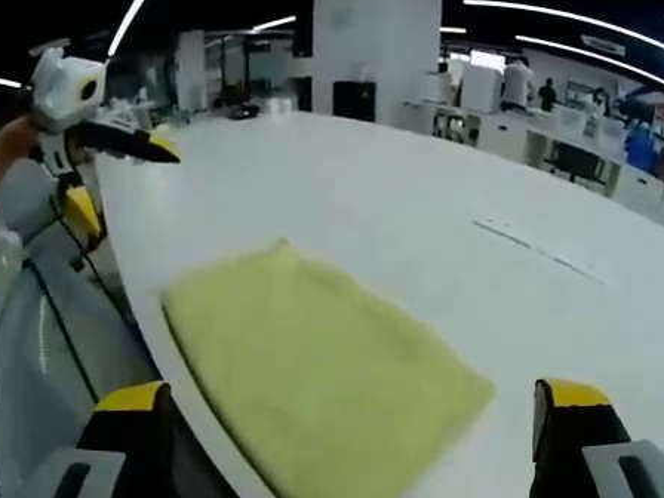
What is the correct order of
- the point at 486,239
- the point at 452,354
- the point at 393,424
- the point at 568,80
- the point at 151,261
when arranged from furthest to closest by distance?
1. the point at 568,80
2. the point at 486,239
3. the point at 151,261
4. the point at 452,354
5. the point at 393,424

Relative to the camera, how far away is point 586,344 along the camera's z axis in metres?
0.291

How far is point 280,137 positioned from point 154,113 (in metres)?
5.459

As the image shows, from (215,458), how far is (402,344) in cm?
22.0

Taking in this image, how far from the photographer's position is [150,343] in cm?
32.0

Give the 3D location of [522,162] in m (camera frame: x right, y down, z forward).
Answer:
(1.455, -0.675, 2.030)

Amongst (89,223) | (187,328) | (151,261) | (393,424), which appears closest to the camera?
(89,223)

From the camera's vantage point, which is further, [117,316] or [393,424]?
[117,316]

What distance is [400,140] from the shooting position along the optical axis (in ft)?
3.689

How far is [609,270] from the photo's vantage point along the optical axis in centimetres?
41.8

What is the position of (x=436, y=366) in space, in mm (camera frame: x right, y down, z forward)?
(104, 120, 289)

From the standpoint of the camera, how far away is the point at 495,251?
1.575 ft

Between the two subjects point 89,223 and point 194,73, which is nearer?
point 89,223

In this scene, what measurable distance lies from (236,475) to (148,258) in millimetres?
389

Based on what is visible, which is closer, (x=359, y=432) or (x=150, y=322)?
(x=359, y=432)

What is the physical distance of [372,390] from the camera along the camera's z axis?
0.270 metres

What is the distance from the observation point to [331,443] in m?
0.223

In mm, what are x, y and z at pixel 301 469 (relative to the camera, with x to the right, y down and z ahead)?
(-27, 174, 204)

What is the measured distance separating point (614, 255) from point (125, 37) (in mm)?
6853

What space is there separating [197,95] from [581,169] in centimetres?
642.4

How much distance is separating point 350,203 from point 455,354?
398mm

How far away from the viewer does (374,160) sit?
0.884 meters

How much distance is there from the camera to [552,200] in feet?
2.240
